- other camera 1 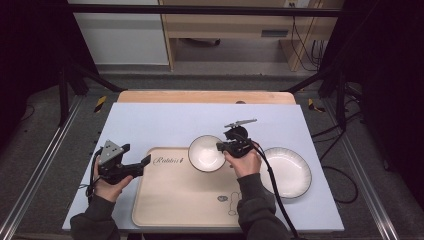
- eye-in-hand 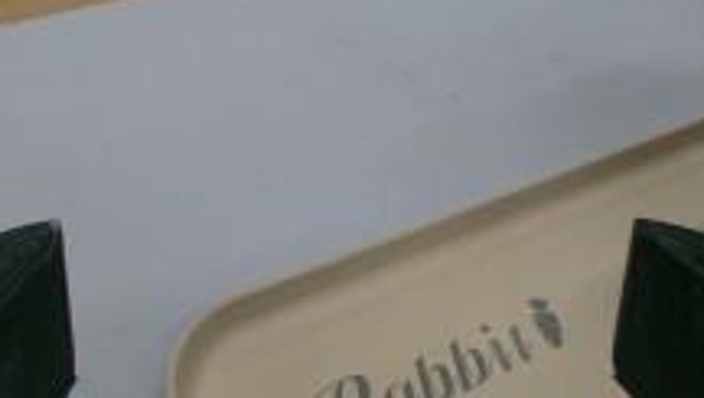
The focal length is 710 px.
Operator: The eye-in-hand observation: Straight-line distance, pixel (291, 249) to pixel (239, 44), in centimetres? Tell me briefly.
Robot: Pixel (239, 44) lies at a distance from pixel (291, 249) of about 14.8 cm.
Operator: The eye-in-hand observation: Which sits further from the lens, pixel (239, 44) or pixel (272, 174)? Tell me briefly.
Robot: Of pixel (272, 174) and pixel (239, 44), the one with the larger depth is pixel (239, 44).
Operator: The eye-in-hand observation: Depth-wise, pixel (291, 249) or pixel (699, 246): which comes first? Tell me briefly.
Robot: Of pixel (291, 249) and pixel (699, 246), the lower depth value goes to pixel (699, 246).
